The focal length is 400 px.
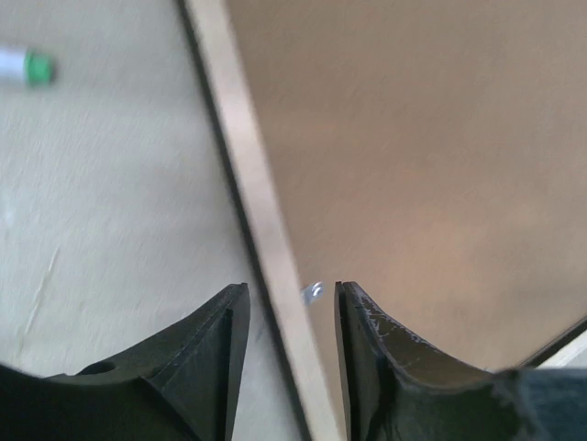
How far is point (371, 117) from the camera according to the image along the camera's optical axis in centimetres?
22.5

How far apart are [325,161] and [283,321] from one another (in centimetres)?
8.8

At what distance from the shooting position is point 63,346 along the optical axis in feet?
0.546

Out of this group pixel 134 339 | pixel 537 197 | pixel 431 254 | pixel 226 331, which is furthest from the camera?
pixel 537 197

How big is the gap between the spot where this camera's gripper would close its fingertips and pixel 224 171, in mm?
74

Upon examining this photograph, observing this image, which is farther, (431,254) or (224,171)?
(431,254)

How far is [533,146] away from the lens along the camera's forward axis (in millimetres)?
284

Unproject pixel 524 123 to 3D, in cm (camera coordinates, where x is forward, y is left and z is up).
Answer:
(27.8, -16.9, 7.1)

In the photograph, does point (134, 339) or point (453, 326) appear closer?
point (134, 339)

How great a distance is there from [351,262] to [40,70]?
0.167 meters

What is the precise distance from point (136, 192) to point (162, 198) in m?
0.011

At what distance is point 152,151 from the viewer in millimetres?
178

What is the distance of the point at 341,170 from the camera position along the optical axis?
218 millimetres

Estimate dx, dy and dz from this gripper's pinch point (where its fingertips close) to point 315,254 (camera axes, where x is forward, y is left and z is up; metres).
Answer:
(0.065, -0.012, 0.008)

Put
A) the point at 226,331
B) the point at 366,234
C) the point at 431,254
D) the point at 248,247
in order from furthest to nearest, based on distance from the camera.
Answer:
1. the point at 431,254
2. the point at 366,234
3. the point at 248,247
4. the point at 226,331

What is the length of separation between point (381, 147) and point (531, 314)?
187mm

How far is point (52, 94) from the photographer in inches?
6.37

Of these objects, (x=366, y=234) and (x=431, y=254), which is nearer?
(x=366, y=234)

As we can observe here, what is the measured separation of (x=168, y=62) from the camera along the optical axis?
0.179 metres

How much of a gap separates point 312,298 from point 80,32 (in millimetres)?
161

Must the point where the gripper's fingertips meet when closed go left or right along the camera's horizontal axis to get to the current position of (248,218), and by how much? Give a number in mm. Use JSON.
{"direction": "left", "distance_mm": 22}

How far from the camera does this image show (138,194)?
0.176 metres

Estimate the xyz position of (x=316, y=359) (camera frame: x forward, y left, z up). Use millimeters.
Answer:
(215, -13, -76)

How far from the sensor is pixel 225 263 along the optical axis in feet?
0.633

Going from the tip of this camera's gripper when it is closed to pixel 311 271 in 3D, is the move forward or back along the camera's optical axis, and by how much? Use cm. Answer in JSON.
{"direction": "forward", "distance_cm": 6.4}

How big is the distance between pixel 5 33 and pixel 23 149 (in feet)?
0.143

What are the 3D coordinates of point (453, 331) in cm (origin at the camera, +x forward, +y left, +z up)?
(25.8, -10.8, -7.4)
